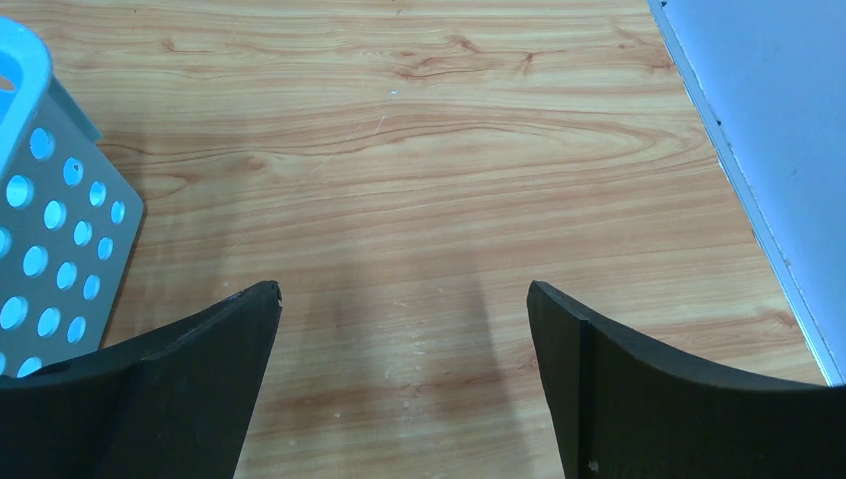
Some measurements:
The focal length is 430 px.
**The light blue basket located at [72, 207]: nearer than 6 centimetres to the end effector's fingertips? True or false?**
False.

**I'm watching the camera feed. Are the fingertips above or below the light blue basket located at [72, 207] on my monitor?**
Below.

